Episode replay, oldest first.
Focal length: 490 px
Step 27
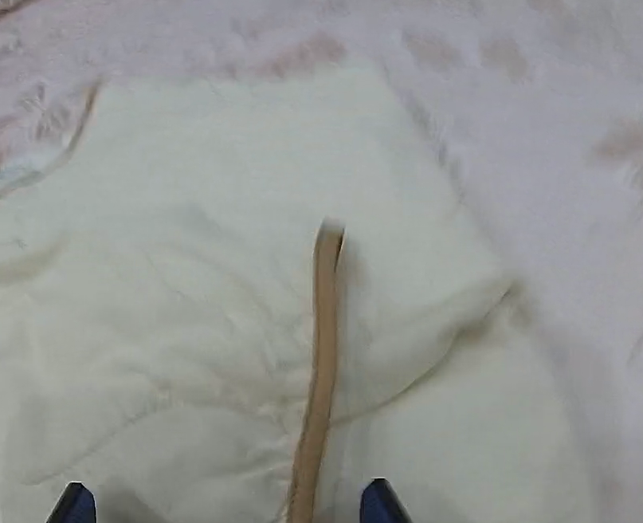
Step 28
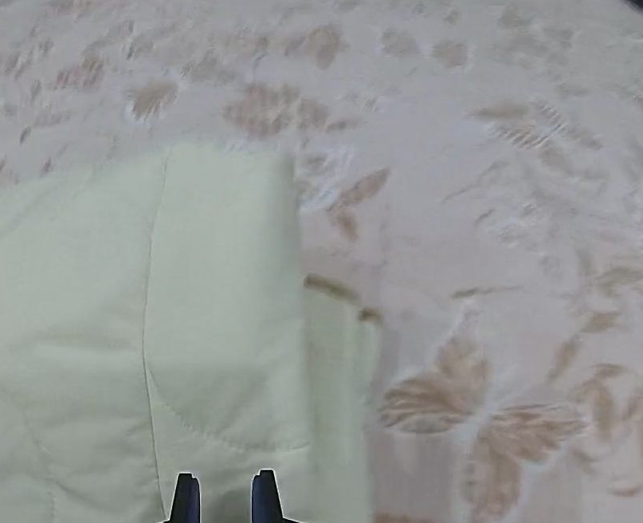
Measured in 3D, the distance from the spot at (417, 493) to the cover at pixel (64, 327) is 190 mm.
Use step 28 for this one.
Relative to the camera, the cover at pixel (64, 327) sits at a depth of 140 mm.
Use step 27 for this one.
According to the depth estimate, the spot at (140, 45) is 478 mm from the camera.
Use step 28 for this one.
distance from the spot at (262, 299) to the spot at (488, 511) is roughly 176 mm
